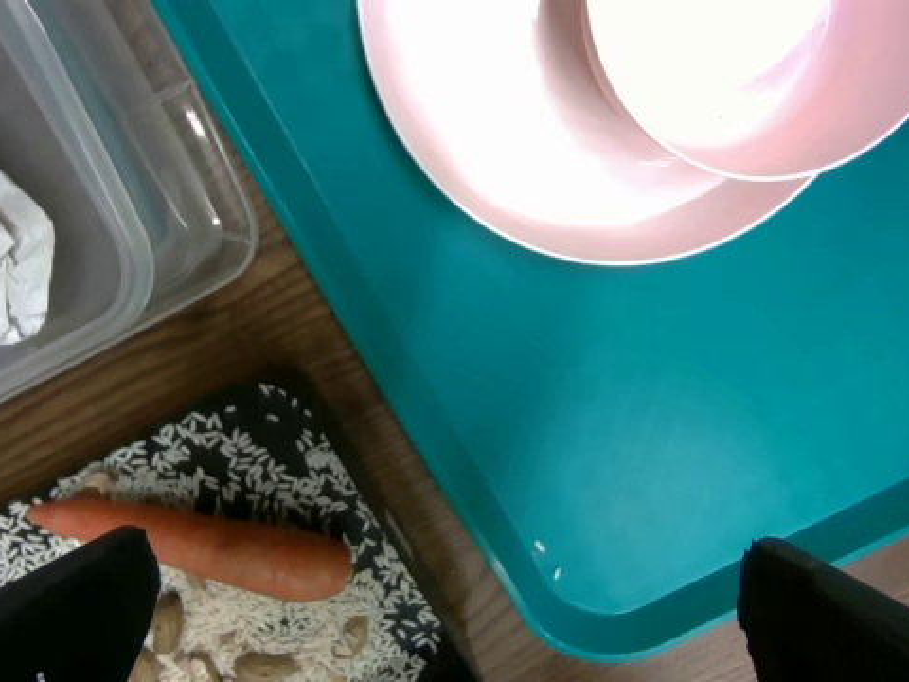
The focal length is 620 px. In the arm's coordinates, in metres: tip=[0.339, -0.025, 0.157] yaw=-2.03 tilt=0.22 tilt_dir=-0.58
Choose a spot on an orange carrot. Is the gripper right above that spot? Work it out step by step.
Orange carrot: at (286, 565)
Going straight down, the gripper lands at: (438, 333)
Offset right in the image ≈ -0.060 m
Offset up in the image ≈ -0.089 m
Image right, in the arm's axes = (cos(yaw), sin(yaw)) = (cos(-2.03), sin(-2.03)) = (-0.443, -0.896)
Image up, in the arm's axes = (-sin(yaw), cos(yaw)) = (0.896, -0.443)
Move = offset right × image right + offset up × image up = -0.060 × (-0.443, -0.896) + (-0.089) × (0.896, -0.443) = (-0.053, 0.093) m
Goal = tip + move = (0.339, -0.025) + (-0.053, 0.093) = (0.286, 0.068) m
Length of the move = √((-0.053)² + 0.093²) = 0.107 m
Lined up (within 0.02 m)? 0.107 ≥ 0.02, so no
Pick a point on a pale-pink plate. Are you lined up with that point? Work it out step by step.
Pale-pink plate: at (552, 169)
Going straight down, the gripper lands at: (438, 333)
Offset right in the image ≈ 0.043 m
Offset up in the image ≈ 0.065 m
Image right, in the arm's axes = (cos(yaw), sin(yaw)) = (cos(-2.03), sin(-2.03)) = (-0.443, -0.896)
Image up, in the arm's axes = (-sin(yaw), cos(yaw)) = (0.896, -0.443)
Move = offset right × image right + offset up × image up = 0.043 × (-0.443, -0.896) + 0.065 × (0.896, -0.443) = (0.039, -0.067) m
Goal = tip + move = (0.339, -0.025) + (0.039, -0.067) = (0.378, -0.092) m
Length of the move = √(0.039² + (-0.067)²) = 0.078 m
Lined up (within 0.02 m)? 0.078 ≥ 0.02, so no
